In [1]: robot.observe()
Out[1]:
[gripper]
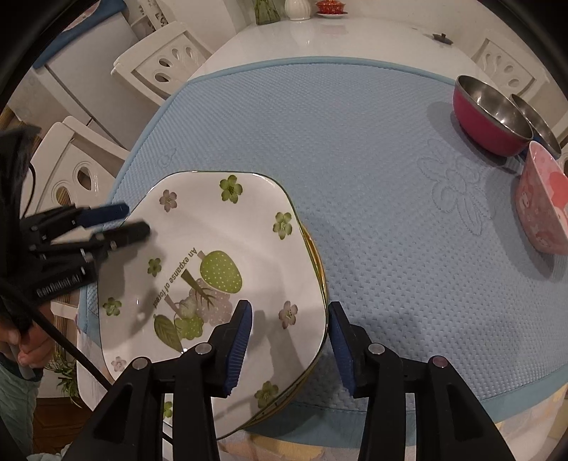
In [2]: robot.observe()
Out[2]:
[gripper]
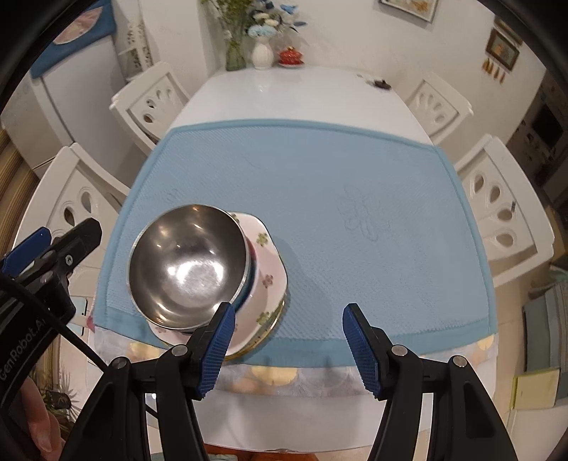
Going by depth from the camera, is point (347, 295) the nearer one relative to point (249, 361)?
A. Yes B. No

B

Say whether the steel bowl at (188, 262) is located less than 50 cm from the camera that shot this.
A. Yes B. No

A

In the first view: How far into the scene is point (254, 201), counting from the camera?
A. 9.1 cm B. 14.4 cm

B

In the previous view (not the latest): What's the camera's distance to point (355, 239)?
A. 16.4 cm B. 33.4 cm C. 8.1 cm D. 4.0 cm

A

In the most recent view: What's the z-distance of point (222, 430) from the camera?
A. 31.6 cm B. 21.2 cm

B

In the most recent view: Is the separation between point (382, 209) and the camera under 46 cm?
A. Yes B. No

A

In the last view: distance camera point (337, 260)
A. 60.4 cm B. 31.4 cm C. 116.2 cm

B

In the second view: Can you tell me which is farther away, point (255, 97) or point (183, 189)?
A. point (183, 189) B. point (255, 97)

B

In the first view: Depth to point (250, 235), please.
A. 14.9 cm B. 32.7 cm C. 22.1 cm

A

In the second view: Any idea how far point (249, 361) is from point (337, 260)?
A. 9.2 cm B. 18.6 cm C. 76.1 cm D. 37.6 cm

B

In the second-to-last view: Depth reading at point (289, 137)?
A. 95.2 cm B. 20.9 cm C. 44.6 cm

B

